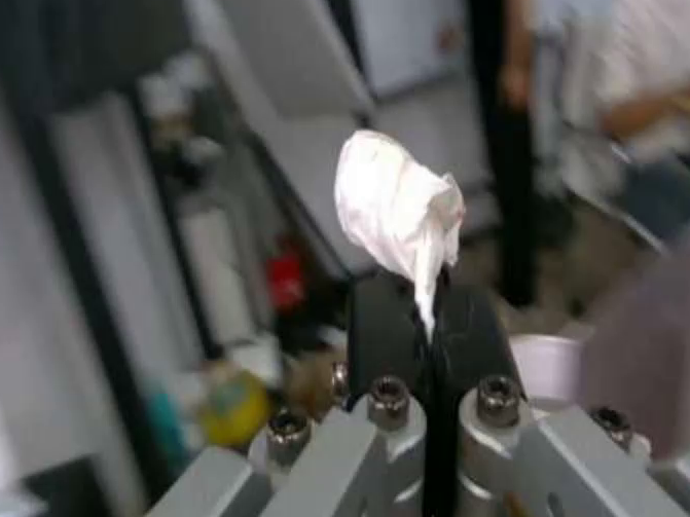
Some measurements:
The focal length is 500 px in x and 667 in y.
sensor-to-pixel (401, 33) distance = 2.57 m.
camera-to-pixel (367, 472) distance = 0.08 m.
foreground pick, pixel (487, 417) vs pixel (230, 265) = Pixel (487, 417).
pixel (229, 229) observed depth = 1.68 m.
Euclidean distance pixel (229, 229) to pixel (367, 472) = 1.66 m.
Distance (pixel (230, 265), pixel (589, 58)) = 1.45 m.
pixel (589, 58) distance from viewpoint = 1.88 m.
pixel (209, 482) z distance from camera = 0.07 m.
